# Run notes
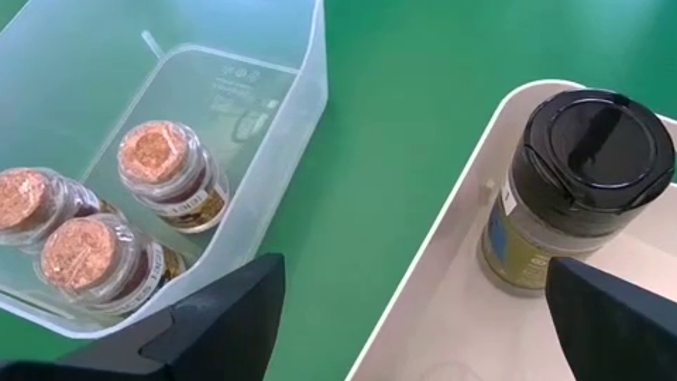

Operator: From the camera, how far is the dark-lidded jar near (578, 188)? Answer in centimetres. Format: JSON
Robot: {"estimate_cm": 13.0}
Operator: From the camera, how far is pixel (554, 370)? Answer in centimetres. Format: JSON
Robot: {"estimate_cm": 20.4}
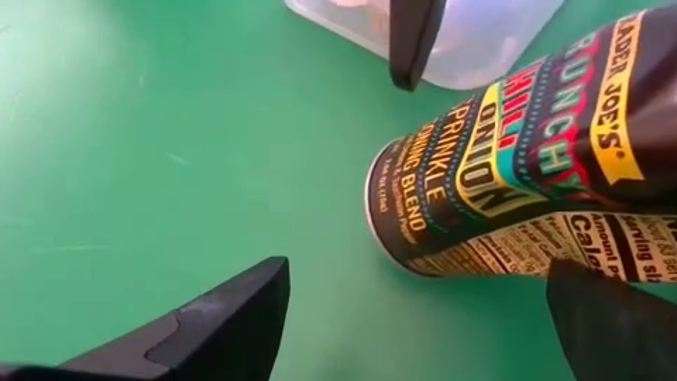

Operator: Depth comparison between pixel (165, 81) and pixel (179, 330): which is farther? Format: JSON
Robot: {"estimate": "pixel (165, 81)"}
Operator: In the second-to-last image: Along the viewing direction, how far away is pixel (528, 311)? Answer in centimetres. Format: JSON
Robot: {"estimate_cm": 21.6}
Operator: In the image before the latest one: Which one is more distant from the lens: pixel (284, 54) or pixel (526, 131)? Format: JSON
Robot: {"estimate": "pixel (284, 54)"}
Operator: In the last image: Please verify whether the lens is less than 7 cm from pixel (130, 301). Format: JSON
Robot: {"estimate": false}
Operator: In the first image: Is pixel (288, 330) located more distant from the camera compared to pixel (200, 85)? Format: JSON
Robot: {"estimate": false}
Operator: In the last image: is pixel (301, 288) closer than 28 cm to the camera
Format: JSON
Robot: {"estimate": true}
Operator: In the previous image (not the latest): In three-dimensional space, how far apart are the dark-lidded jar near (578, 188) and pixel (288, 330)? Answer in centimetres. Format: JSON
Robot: {"estimate_cm": 15.4}
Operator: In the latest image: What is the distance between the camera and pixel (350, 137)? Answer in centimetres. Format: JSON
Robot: {"estimate_cm": 19.0}
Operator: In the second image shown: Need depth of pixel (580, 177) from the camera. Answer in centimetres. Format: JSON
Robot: {"estimate_cm": 7.8}
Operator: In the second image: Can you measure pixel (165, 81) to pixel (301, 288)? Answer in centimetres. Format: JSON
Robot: {"estimate_cm": 12.1}
